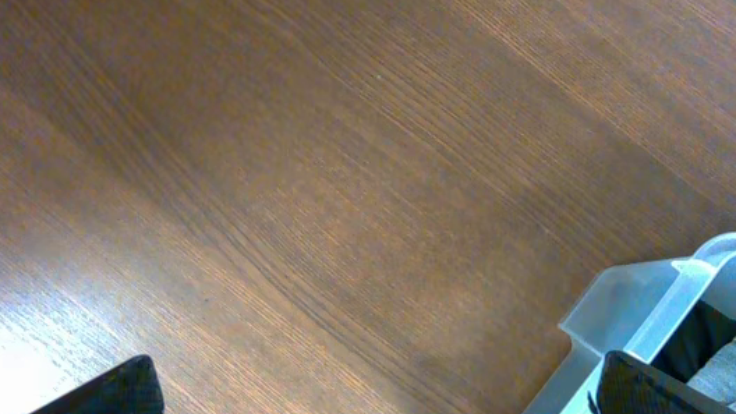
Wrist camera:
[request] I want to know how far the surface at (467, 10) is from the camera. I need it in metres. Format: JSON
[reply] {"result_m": 0.372}
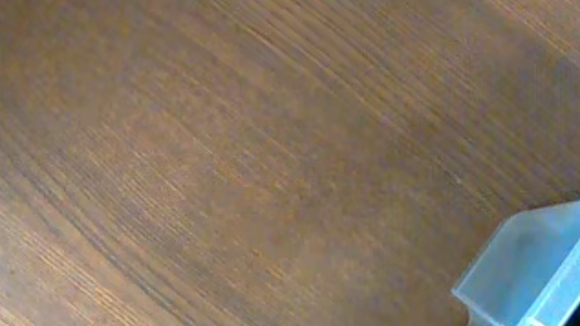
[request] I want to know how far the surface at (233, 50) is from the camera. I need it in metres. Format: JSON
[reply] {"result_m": 0.360}
